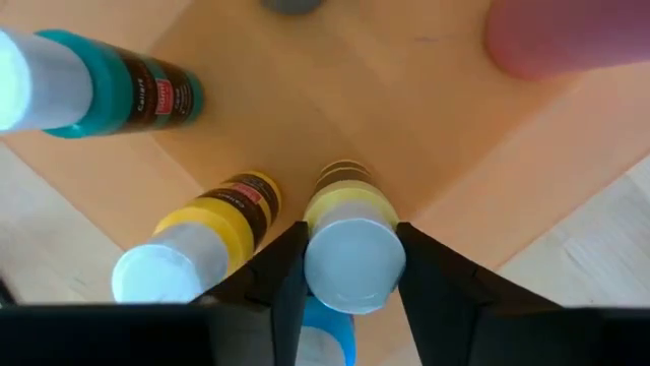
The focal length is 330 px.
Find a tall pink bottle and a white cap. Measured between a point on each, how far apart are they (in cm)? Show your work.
Tall pink bottle: pixel (554, 37), depth ≈ 12.2 cm
White cap: pixel (46, 84), depth ≈ 8.3 cm
Offset in the image plane ≈ 15.9 cm
Depth offset = 12.2 - 8.3 = 3.9 cm
Distance = sqrt(offset in the image plane^2 + depth offset^2) = sqrt(15.9^2 + 3.9^2) = 16.4 cm
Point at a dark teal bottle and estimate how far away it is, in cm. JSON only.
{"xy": [147, 93], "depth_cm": 12.2}
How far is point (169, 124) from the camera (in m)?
0.15
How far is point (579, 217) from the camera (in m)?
0.18
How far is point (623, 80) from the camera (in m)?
0.16
